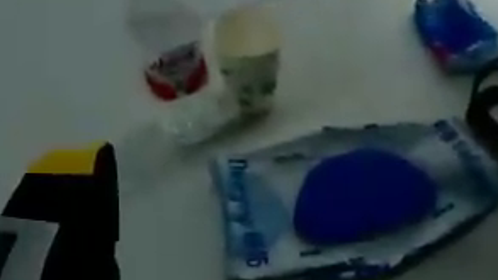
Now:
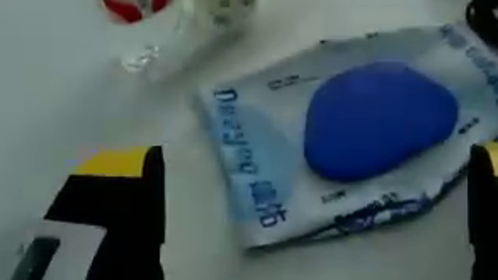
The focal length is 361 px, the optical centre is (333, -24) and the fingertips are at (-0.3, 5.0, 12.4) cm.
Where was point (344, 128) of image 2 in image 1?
[330, 200]
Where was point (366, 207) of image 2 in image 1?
[335, 265]
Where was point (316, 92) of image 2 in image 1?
[312, 170]
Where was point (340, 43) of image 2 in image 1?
[342, 130]
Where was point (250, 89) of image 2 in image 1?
[259, 161]
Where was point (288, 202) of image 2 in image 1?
[272, 251]
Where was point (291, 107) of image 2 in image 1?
[290, 179]
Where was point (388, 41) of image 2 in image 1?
[384, 132]
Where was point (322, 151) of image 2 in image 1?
[307, 217]
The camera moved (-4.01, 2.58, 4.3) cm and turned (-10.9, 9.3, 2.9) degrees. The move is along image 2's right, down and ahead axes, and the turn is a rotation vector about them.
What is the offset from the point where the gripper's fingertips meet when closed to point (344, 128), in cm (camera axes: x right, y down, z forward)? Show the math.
In image 1: (330, 200)
Lens distortion: large, but it mostly cancels out here
Corrected for the turn = (330, 200) rotated by (10.9, -9.3, -2.9) degrees = (283, 117)
Shift in x = 283 − 344 = -61 px
Pixels from centre = 283 − 333 = -50 px
Depth = (focal length × move right − pixels from centre × move ahead) ÷ shift = (361 × (-4.01) − (-50) × 4.3) ÷ (-61) = (-1447.61 − (-215)) ÷ (-61) = -1232.61 ÷ (-61) = 20.2 cm
Right of the camera ≈ 0.7 cm
Down from the camera ≈ 9.1 cm
Offset = (right, down, depth) − fingertips = (0.7, 9.1, 20.2) − (-0.3, 5.0, 12.4) = (1.0, 4.1, 7.8) cm
Would the fingertips close on that exact spot? no
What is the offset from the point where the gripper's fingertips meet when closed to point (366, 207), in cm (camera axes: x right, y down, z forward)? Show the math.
In image 1: (335, 265)
Lens distortion: large, but it mostly cancels out here
Corrected for the turn = (335, 265) rotated by (10.9, -9.3, -2.9) degrees = (291, 169)
Shift in x = 291 − 366 = -75 px
Pixels from centre = 291 − 333 = -42 px
Depth = (focal length × move right − pixels from centre × move ahead) ÷ shift = (361 × (-4.01) − (-42) × 4.3) ÷ (-75) = (-1447.61 − (-180.6)) ÷ (-75) = -1267.01 ÷ (-75) = 16.9 cm
Right of the camera ≈ 1.8 cm
Down from the camera ≈ 12.8 cm
Offset = (right, down, depth) − fingertips = (1.8, 12.8, 16.9) − (-0.3, 5.0, 12.4) = (2.1, 7.8, 4.5) cm
Would the fingertips close on that exact spot? no
